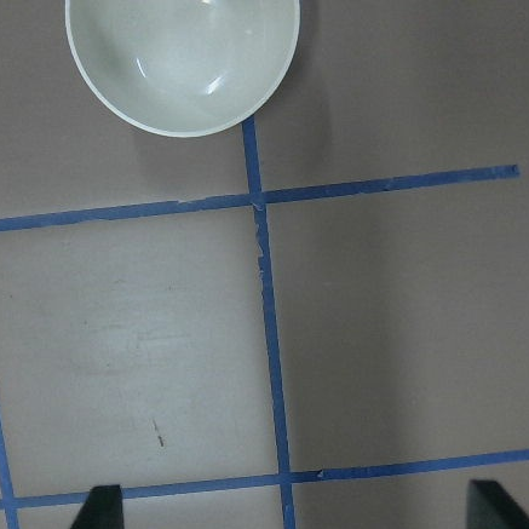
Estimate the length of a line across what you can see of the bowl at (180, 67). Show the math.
Real size: about 14.3 cm
Edge pixels: (79, 68), (287, 68)
Size in pixels = 287 - 79 = 208 px
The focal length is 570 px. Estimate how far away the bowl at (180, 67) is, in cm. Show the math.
Distance from the camera = focal length * real size / size in pixels = 570 * 14.3 / 208 = 39.2 cm
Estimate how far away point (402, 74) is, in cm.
43.0
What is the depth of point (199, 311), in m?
0.466
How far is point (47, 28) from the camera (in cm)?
42.6
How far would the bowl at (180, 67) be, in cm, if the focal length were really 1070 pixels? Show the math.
Distance from the camera = focal length * real size / size in pixels = 1070 * 14.3 / 208 = 73.6 cm
